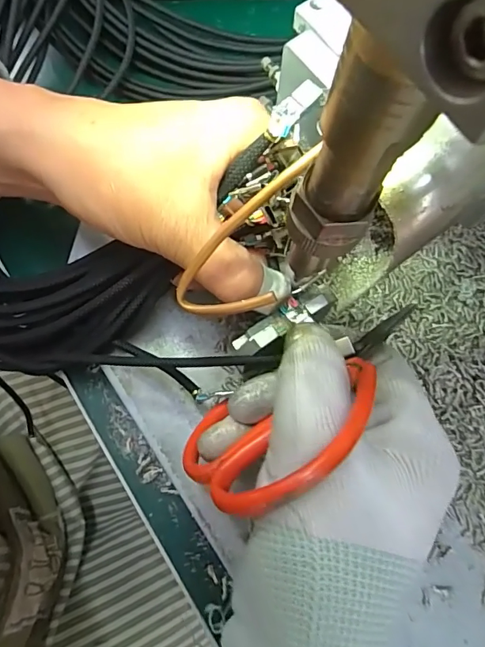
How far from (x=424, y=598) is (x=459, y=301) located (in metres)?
0.143

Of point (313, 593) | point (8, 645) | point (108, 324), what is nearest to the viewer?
point (313, 593)

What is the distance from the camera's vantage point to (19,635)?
337mm

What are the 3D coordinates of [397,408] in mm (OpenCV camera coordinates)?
(58, 32, 167)

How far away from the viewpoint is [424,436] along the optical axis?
0.159 meters

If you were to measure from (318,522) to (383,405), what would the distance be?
0.056 m

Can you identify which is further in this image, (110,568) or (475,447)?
(110,568)

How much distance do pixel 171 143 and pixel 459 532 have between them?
212 mm

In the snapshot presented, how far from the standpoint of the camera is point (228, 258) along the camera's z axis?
0.167 metres

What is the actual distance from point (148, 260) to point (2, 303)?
79mm

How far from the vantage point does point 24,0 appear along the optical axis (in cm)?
24.4

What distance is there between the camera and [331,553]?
0.128 m

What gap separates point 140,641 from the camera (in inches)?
14.80

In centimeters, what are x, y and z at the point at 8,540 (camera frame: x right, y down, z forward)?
(-17.1, 15.9, 33.3)

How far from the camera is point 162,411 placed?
21.9 cm

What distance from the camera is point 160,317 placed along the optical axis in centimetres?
23.4

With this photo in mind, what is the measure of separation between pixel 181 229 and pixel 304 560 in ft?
0.373

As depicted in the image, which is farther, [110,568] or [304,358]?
[110,568]

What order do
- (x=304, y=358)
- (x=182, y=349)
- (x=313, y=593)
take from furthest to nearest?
(x=182, y=349)
(x=304, y=358)
(x=313, y=593)

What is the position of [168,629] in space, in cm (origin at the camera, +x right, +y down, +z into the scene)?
(-6.2, 25.7, 38.1)

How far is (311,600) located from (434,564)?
4.39 inches

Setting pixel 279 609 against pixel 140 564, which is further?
pixel 140 564

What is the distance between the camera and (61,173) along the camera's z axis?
160mm
